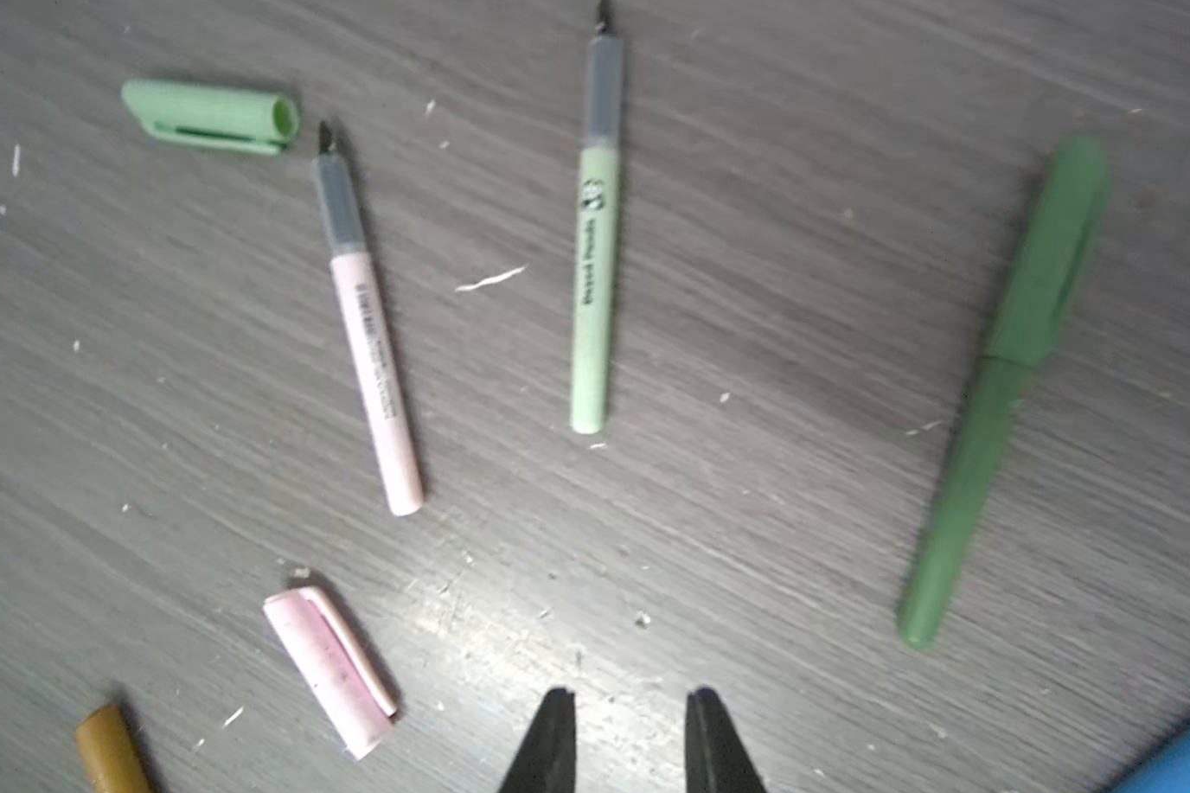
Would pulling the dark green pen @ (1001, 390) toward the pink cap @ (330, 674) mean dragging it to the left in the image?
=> yes
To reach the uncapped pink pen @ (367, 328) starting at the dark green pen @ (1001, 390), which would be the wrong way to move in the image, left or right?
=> right
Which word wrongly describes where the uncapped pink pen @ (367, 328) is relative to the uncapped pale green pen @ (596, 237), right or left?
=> right
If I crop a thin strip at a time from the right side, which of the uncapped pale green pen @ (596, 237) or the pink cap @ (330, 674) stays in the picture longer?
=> the pink cap
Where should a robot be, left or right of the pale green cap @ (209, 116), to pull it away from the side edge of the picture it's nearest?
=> right
